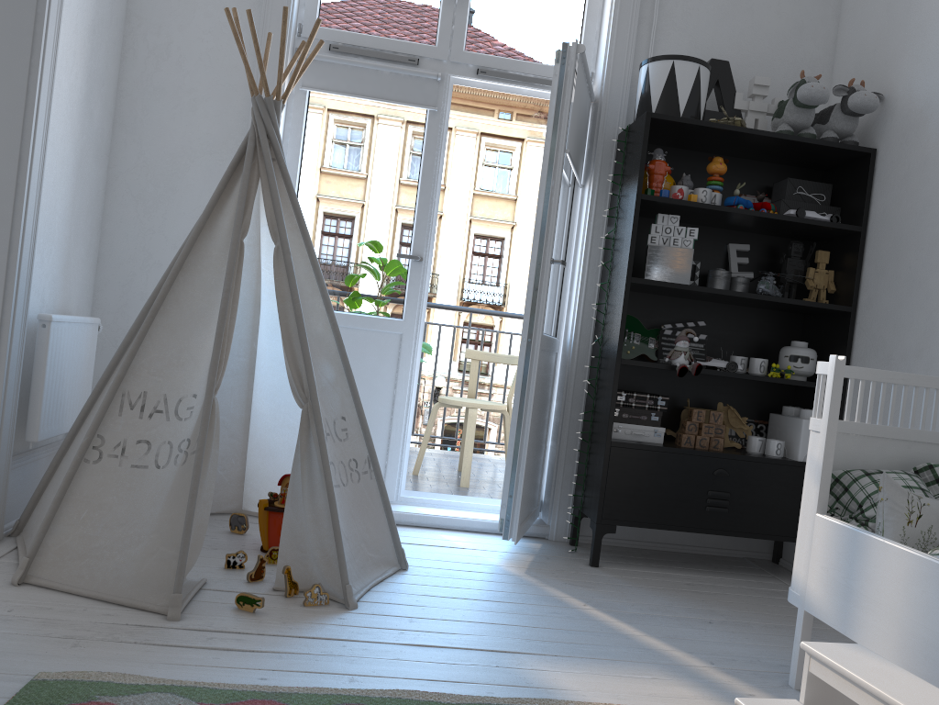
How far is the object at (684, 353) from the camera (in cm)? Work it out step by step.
Edges: (683, 329), (683, 376)
True span ≈ 17.5 cm
Span in the image = 376 - 329 = 47 px
Focal length ≈ 810 px
Distance = focal length * true span / span in the image = 810 * 17.5 / 47 = 301.6 cm
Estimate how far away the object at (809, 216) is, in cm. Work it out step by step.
Edges: (785, 211), (841, 218)
True span ≈ 21.5 cm
Span in the image = sqrt((841 - 785)^2 + (218 - 211)^2) = 56 px
Distance = focal length * true span / span in the image = 810 * 21.5 / 56 = 311.0 cm
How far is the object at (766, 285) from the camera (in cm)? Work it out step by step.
Edges: (731, 279), (798, 287)
True span ≈ 26.7 cm
Span in the image = sqrt((798 - 731)^2 + (287 - 279)^2) = 67 px
Distance = focal length * true span / span in the image = 810 * 26.7 / 67 = 322.8 cm
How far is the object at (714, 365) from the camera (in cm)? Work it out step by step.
Edges: (694, 361), (738, 367)
True span ≈ 17.1 cm
Span in the image = sqrt((738 - 694)^2 + (367 - 361)^2) = 44 px
Distance = focal length * true span / span in the image = 810 * 17.1 / 44 = 314.8 cm
